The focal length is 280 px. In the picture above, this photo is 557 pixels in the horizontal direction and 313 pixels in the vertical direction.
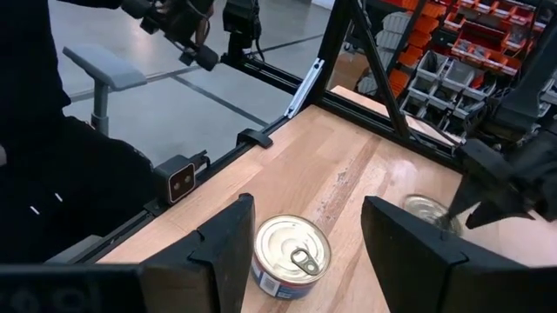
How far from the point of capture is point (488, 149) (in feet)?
1.164

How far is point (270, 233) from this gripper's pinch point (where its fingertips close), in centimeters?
20.2

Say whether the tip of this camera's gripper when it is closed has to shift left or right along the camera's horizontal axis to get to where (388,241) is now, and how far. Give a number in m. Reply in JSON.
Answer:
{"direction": "right", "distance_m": 0.021}

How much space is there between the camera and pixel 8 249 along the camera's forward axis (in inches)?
17.14

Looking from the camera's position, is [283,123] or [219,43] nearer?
[283,123]

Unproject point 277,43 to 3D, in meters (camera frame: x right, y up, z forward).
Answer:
(-0.035, 1.448, 3.525)

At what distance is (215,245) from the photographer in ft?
0.215

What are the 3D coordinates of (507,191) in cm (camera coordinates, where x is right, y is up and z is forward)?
(28.0, -4.1, 34.1)

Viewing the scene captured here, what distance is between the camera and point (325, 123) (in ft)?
2.012

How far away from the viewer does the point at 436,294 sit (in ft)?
0.205

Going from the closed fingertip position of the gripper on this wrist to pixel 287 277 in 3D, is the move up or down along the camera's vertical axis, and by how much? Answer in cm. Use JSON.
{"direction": "down", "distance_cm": 9.5}

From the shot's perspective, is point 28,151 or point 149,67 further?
point 149,67

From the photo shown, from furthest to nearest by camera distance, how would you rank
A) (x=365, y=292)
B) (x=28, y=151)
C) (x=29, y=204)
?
(x=28, y=151)
(x=29, y=204)
(x=365, y=292)

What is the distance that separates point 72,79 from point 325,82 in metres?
2.228

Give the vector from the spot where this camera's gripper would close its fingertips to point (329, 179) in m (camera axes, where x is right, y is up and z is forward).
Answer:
(0.071, -0.017, 0.356)

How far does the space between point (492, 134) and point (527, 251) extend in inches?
8.29

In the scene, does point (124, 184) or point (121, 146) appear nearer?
point (124, 184)

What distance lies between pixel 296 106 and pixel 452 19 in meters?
1.911

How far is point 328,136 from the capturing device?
1.879 ft

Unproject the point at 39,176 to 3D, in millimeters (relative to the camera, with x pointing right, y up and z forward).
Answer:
(-471, -37, 545)

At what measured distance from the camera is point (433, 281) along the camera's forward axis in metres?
0.063

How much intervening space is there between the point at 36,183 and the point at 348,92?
725 millimetres

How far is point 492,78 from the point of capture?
1.812 metres

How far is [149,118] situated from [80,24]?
1.931 metres

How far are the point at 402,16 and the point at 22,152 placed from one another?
2.562 metres

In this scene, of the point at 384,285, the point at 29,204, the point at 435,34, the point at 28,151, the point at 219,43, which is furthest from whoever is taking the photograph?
the point at 219,43

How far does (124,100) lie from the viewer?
6.591 feet
